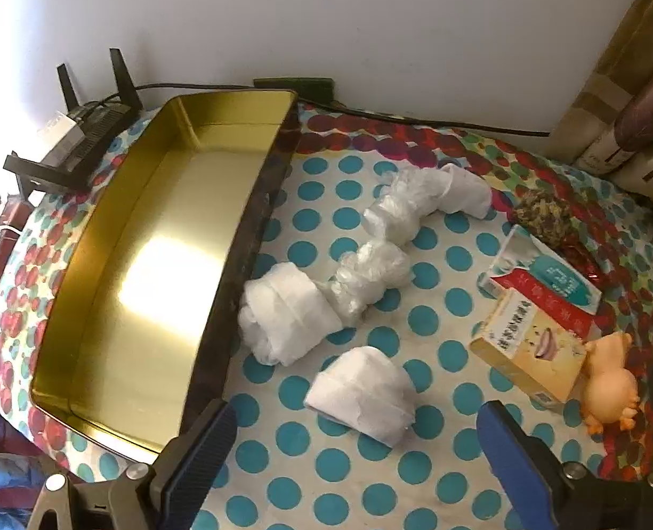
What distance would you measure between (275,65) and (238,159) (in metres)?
0.131

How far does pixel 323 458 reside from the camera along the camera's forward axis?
0.224 metres

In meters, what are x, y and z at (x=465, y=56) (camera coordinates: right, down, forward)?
(0.148, -0.247, 0.294)

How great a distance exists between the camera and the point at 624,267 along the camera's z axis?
0.293 metres

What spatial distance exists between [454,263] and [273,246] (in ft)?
0.579

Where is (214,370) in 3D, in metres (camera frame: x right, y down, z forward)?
(-0.087, 0.078, 0.230)

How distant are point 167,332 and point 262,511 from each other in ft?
0.587

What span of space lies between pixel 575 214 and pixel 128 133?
2.156 ft

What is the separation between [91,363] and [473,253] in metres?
0.410

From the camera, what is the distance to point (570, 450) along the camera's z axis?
20.4cm

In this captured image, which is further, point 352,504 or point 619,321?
point 619,321

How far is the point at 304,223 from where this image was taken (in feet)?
1.058

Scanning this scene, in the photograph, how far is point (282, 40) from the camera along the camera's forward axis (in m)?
0.314

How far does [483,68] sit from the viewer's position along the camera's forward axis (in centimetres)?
30.1

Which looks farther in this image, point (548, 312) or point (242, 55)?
point (242, 55)

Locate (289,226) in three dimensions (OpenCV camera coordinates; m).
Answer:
(-0.037, -0.038, 0.320)

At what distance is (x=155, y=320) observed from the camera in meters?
0.279

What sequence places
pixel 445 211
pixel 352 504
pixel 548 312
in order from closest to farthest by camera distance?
pixel 352 504 < pixel 548 312 < pixel 445 211

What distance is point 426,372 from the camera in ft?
0.832

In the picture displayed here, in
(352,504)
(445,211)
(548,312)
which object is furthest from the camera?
(445,211)

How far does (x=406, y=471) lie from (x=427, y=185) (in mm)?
260

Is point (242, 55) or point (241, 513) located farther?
point (242, 55)

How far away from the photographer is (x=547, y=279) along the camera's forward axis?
27.0cm
